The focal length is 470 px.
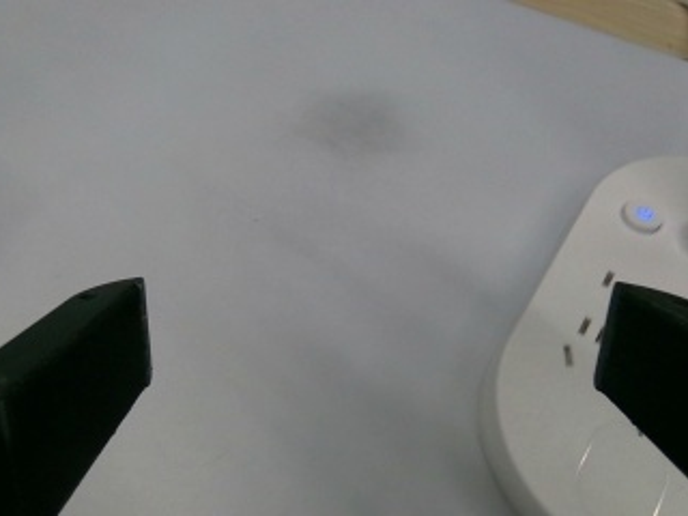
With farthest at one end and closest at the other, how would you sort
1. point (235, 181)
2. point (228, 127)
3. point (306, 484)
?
1. point (228, 127)
2. point (235, 181)
3. point (306, 484)

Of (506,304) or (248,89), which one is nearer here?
(506,304)

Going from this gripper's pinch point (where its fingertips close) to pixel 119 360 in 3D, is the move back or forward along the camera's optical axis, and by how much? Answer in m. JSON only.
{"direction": "back", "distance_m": 0.034}

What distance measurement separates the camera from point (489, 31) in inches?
12.27

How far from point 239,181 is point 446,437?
16.6cm

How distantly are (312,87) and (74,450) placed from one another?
0.264 m

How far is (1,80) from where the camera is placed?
315mm

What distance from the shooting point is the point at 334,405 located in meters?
0.194

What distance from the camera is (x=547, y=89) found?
0.922ft

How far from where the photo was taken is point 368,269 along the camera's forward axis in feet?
0.740

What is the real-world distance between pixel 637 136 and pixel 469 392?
0.175 metres

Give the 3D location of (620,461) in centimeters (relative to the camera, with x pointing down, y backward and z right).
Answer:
(6.5, -15.2, 8.8)

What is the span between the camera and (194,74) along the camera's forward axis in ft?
1.003

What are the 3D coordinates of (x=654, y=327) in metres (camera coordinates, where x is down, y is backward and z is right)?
(0.012, -0.081, 0.053)

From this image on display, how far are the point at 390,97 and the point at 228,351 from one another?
17.7cm

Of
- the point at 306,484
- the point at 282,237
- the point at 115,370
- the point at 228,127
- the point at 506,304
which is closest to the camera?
the point at 115,370

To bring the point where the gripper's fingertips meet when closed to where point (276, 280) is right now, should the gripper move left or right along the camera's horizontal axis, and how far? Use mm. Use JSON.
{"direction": "left", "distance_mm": 37}

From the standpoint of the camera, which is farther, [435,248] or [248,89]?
[248,89]

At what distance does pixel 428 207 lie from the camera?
0.794 ft

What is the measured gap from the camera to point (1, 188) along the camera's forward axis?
0.264 metres

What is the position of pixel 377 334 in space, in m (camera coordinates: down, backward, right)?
(0.034, -0.209, 0.015)

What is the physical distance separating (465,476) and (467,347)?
0.052m

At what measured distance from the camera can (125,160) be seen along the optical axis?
10.63 inches

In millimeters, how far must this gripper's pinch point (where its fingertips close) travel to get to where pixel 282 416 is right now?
104

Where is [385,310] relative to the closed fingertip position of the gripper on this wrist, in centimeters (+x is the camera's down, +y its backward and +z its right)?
(1.8, -10.2, 1.5)

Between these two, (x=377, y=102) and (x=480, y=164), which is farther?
(x=377, y=102)

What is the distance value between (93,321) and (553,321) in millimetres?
158
